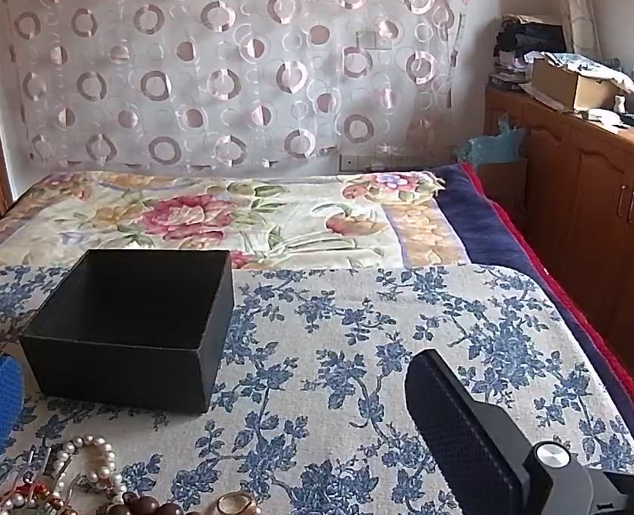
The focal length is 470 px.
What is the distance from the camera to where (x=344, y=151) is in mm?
2226

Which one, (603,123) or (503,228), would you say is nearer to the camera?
(503,228)

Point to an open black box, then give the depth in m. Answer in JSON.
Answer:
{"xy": [135, 329], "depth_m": 0.364}

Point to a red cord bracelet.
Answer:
[63, 510]

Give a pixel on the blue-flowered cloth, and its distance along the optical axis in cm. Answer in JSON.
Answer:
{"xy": [371, 398], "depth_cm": 31.2}

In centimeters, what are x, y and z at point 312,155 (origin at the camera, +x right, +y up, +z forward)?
(-1.7, 48.5, 222.4)

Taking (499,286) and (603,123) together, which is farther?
(603,123)

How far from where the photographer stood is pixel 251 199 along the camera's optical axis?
54.17 inches

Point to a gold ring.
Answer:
(238, 506)

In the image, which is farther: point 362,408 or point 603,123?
point 603,123

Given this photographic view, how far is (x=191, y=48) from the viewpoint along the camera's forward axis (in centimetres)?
193.4

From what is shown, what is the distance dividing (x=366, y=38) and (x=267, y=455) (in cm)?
206.2

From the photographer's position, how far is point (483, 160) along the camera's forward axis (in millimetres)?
1805

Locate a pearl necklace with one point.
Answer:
[89, 455]

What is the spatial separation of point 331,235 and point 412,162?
3.947 ft

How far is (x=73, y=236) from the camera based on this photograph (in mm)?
1128

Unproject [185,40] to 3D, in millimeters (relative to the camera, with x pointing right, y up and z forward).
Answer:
(-567, 988, 1913)

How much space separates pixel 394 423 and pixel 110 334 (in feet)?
0.767

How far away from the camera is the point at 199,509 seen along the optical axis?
228 millimetres

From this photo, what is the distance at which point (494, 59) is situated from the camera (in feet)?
6.780

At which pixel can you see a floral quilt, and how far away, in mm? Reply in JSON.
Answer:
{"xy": [234, 215], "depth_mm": 1280}

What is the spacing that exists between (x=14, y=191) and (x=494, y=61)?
2.599 m

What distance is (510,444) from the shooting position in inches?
3.02
